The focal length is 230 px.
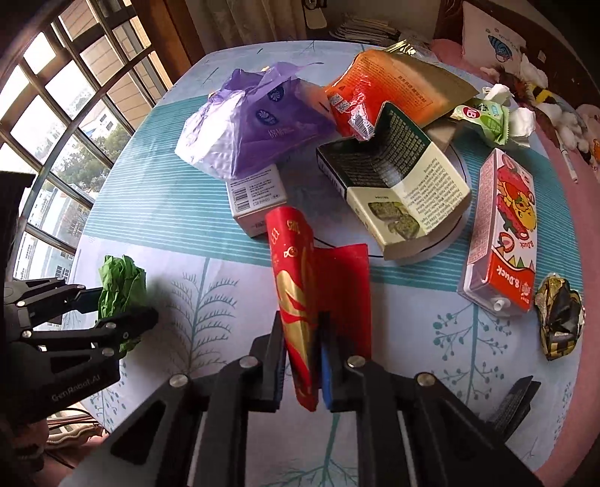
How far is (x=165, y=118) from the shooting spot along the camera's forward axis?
0.24 meters

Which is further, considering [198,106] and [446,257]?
[198,106]

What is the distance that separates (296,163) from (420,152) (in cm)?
10.3

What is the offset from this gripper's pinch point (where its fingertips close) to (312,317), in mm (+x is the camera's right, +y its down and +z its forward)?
(4, -11, -33)

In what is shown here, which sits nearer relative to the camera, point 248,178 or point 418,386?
point 418,386

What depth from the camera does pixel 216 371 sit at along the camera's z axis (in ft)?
0.46

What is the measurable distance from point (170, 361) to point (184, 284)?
6.3 cm

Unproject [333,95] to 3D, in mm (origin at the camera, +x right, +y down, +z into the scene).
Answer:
(34, -170, 194)

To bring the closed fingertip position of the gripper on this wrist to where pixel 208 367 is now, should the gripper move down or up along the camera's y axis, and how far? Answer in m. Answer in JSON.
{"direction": "down", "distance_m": 0.042}

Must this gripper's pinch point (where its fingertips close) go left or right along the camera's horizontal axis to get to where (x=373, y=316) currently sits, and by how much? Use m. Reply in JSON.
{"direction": "right", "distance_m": 0.047}

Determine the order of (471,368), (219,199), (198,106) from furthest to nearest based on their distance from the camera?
(198,106) > (219,199) > (471,368)

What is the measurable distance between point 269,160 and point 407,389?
143 millimetres

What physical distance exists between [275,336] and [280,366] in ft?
0.06

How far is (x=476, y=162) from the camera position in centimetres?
17.2

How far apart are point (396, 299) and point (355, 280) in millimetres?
40

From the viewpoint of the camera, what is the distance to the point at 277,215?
9.9cm

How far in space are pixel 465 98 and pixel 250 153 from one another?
20.9cm

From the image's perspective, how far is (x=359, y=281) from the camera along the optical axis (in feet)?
0.42

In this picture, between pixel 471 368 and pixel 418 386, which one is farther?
pixel 471 368

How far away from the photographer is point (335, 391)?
6.7 cm

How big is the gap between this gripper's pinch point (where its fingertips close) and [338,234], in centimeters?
6.7

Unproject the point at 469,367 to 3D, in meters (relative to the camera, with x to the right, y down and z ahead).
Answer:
(0.124, 0.081, 0.121)

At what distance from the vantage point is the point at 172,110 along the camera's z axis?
0.24 m

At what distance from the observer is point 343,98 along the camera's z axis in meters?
0.19

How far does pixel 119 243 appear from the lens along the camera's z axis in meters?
0.18

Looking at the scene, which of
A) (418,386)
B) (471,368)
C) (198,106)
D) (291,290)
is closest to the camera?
(418,386)

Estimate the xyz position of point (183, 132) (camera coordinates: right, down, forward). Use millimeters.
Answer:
(-87, -93, 135)
